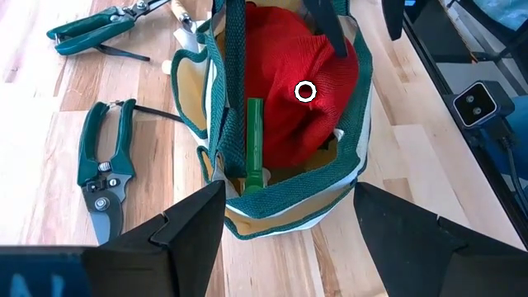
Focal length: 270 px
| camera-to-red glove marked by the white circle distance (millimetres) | 157 |
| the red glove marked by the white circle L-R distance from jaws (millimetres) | right by 13 |
